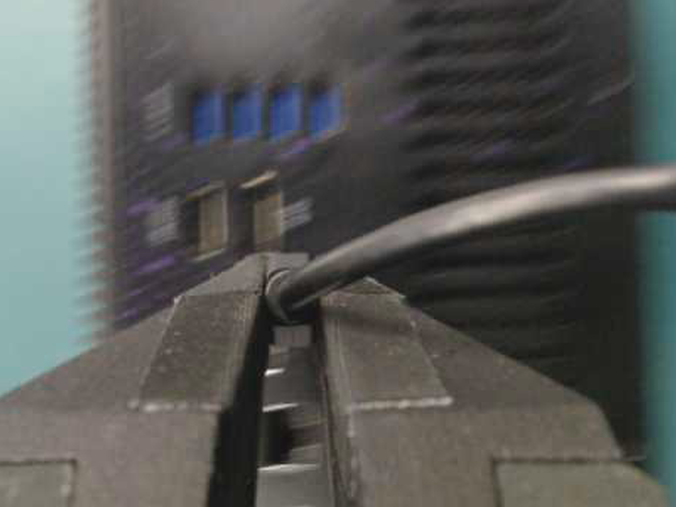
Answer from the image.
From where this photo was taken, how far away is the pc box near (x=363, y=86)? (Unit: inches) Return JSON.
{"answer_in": 8.1}
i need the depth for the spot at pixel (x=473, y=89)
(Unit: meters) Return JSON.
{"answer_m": 0.206}
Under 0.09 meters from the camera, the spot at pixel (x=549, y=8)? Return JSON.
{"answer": false}
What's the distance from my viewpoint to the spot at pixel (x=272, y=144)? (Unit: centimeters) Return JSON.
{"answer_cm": 20.6}
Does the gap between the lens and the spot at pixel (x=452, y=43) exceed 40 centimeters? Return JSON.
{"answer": false}
